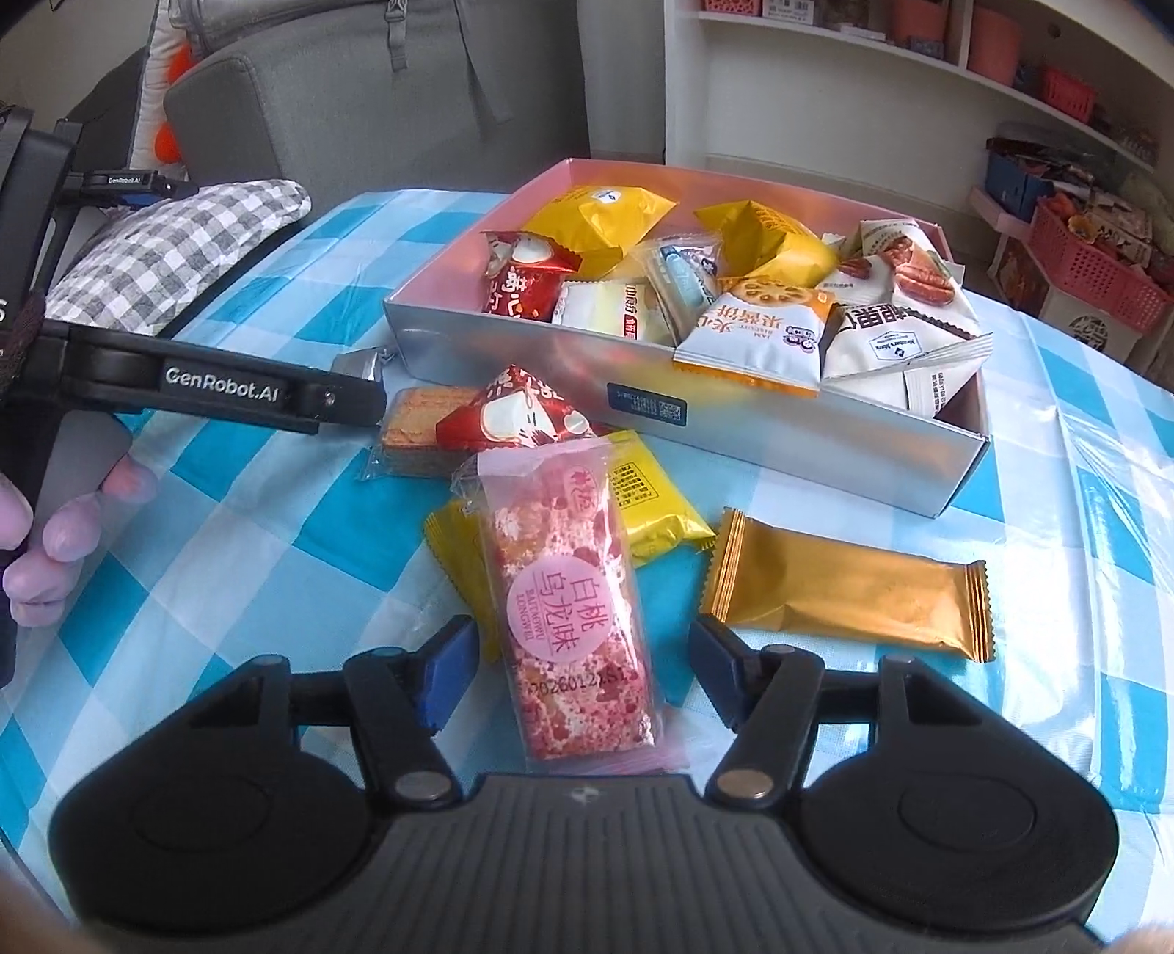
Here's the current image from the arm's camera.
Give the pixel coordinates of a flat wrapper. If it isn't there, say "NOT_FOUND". (850,590)
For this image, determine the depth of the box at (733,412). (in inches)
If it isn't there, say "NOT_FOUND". 7.5 in
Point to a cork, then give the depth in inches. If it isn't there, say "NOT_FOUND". NOT_FOUND
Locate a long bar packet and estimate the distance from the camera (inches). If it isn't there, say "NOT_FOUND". (569,610), 5.4 in
